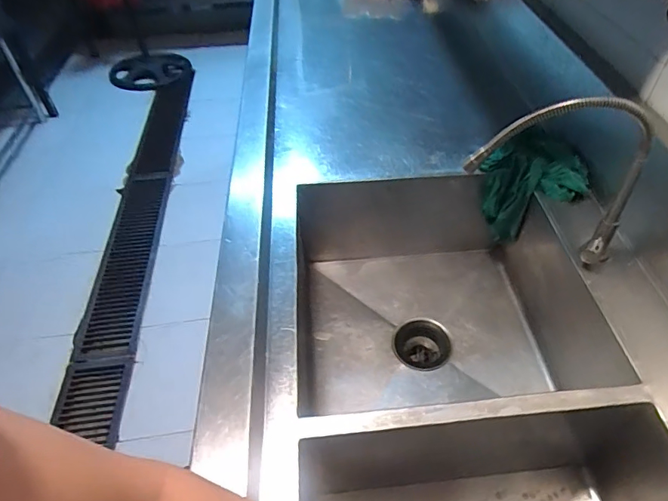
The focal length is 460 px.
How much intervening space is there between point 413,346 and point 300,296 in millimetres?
247

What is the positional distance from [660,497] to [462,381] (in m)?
0.319

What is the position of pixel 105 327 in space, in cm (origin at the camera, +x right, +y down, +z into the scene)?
(-117.7, 39.6, 246.1)

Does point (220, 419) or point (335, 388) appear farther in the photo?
point (335, 388)

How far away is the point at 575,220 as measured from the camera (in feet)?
2.660

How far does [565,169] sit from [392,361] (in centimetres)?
46.5

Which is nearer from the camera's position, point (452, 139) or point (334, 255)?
point (452, 139)

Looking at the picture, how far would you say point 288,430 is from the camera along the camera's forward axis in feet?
1.799

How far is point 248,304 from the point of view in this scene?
2.175 feet

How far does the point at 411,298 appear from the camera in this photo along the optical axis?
3.069 feet

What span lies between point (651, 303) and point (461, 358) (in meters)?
0.325

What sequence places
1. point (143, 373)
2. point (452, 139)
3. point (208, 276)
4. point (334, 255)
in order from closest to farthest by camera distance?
point (452, 139)
point (334, 255)
point (143, 373)
point (208, 276)

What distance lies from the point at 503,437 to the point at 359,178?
50.6cm

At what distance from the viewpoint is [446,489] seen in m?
0.688

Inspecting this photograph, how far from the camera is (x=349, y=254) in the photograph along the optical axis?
99.3cm

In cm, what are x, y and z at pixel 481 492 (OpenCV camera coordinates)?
(22.4, 36.6, 68.5)

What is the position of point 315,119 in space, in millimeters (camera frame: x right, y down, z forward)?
(-40, -298, 1054)

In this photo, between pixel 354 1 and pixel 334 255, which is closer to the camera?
pixel 334 255

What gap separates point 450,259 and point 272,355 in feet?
1.685

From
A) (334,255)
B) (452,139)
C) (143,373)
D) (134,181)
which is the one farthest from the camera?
(134,181)

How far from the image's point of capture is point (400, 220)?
92.8 cm

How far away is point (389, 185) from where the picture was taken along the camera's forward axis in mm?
878

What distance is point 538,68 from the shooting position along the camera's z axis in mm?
892
